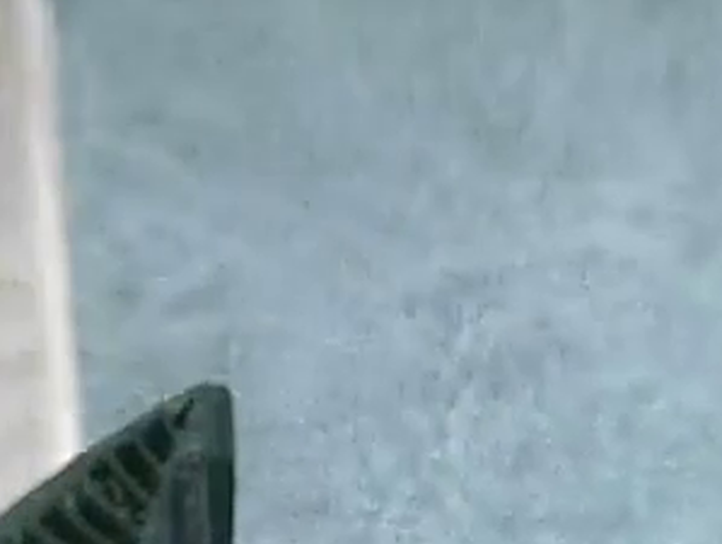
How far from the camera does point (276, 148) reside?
28.7cm

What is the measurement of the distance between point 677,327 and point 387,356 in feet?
0.26

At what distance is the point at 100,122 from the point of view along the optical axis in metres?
0.28

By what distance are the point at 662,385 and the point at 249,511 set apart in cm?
11.4

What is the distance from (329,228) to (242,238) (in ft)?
0.08

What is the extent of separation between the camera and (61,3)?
0.925ft

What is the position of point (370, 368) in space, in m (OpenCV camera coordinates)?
(0.002, 0.025, 0.287)

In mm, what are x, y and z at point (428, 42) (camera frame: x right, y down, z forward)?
(18, -62, 292)

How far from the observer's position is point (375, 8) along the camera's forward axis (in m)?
0.29

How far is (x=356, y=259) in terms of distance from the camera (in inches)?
11.32

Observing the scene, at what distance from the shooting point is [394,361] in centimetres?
28.8

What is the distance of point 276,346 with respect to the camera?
28.4 cm

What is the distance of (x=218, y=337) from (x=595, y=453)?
104 mm

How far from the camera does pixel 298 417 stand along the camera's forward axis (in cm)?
28.4

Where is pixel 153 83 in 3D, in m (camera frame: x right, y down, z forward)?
(-0.055, -0.050, 0.284)

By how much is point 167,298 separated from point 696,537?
0.499 feet

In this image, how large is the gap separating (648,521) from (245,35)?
167 millimetres

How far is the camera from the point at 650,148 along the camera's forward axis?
29.8cm
